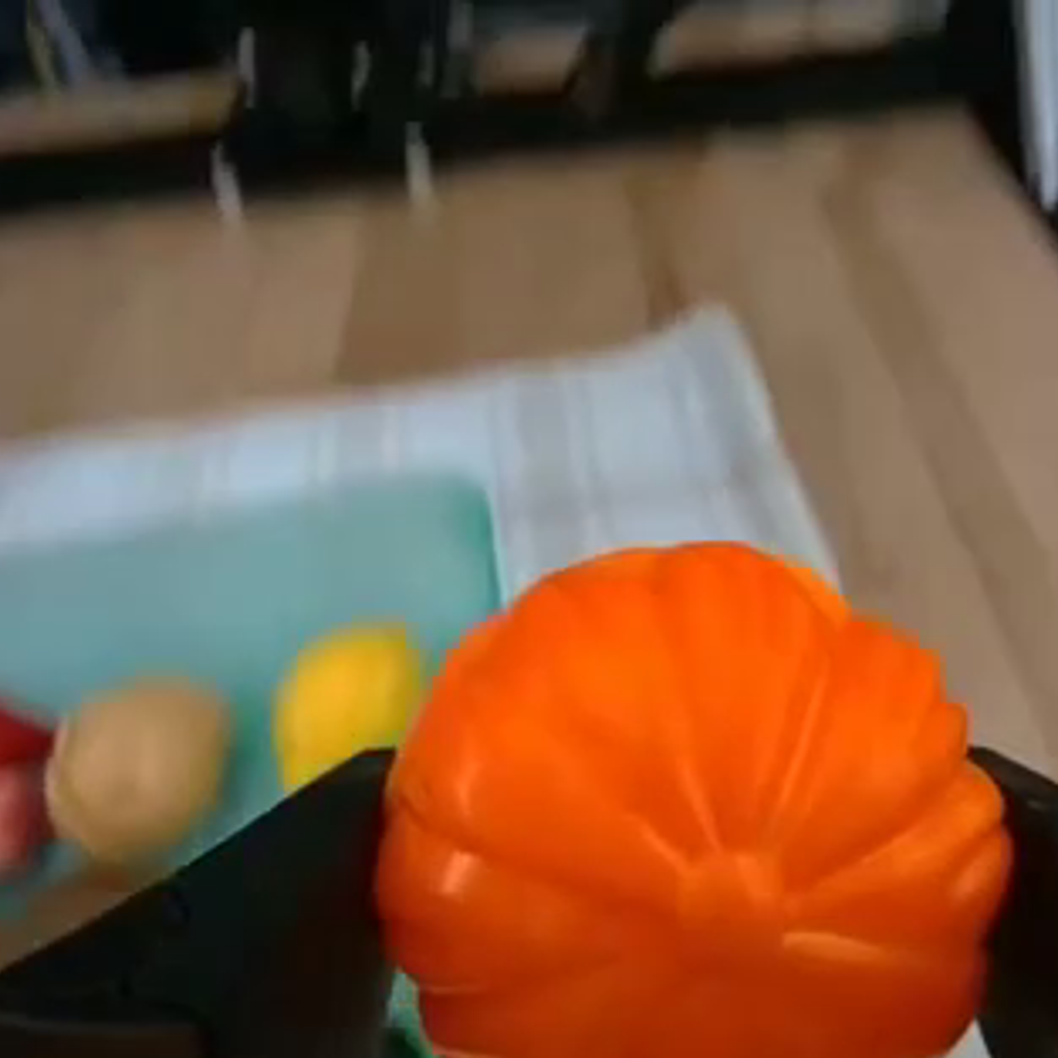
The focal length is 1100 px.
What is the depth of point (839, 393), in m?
0.440
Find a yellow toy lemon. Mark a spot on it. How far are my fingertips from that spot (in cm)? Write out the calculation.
Where the fingertips would meet: at (679, 811), depth ≈ 11.0 cm
Yellow toy lemon: at (353, 681), depth ≈ 30.2 cm
Ahead = object depth - fingertip depth = 30.2 - 11.0 = 19.2 cm
Right of the fingertips ≈ -7.2 cm
Down from the fingertips ≈ -0.2 cm
Straight-line distance = √(ahead² + right² + down²) = √(19.2² + (-7.2)² + (-0.2)²) = 20.5 cm
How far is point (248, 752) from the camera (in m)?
0.335
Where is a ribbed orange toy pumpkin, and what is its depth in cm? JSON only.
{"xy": [698, 856], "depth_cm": 7.4}
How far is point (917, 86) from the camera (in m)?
0.604
